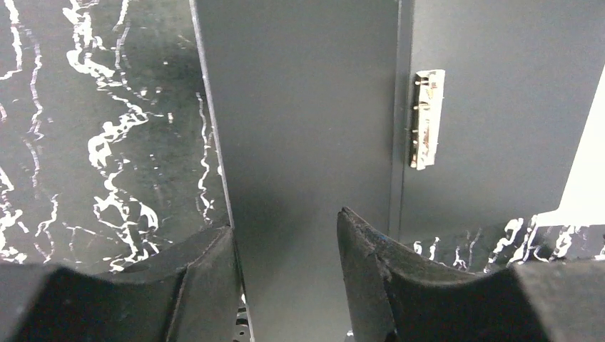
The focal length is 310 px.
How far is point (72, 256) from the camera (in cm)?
29.6
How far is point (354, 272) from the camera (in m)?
0.10
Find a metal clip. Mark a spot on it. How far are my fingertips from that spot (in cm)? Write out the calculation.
Where the fingertips would meet: pixel (292, 210), depth ≈ 14.9 cm
Metal clip: pixel (429, 78), depth ≈ 29.1 cm
Forward = object depth - fingertip depth = 29.1 - 14.9 = 14.2 cm
Right of the fingertips ≈ 12.9 cm
Down from the fingertips ≈ -10.8 cm
Distance = √(forward² + right² + down²) = √(14.2² + 12.9² + (-10.8)²) = 22.0 cm
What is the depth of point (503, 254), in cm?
42.7
